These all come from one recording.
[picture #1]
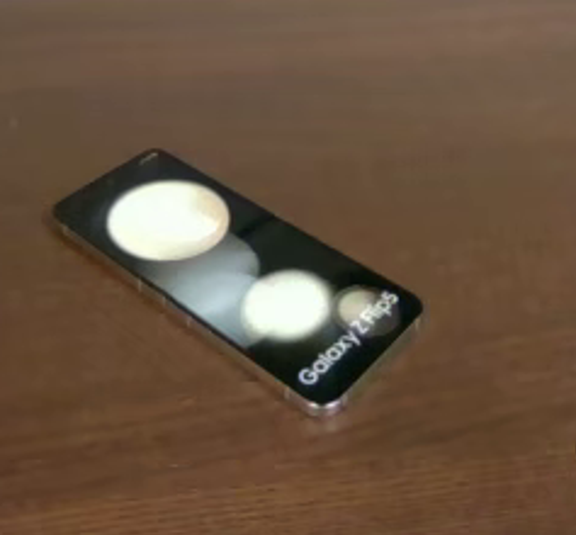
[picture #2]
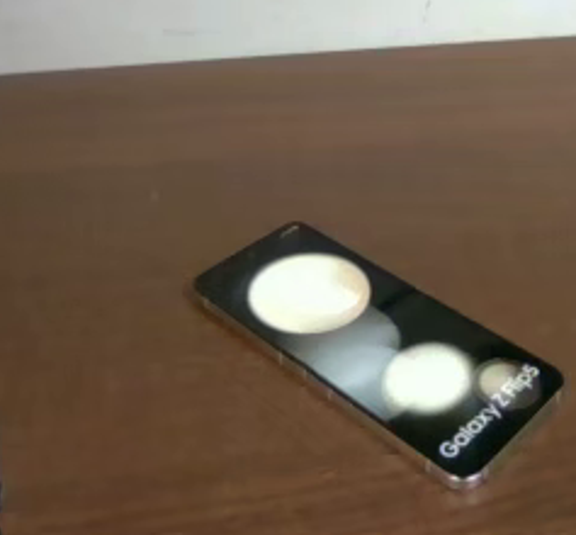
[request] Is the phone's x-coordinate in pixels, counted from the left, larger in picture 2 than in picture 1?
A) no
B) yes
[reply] B) yes
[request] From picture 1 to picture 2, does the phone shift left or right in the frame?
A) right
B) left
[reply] A) right
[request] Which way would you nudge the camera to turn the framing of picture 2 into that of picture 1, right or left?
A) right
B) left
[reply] A) right
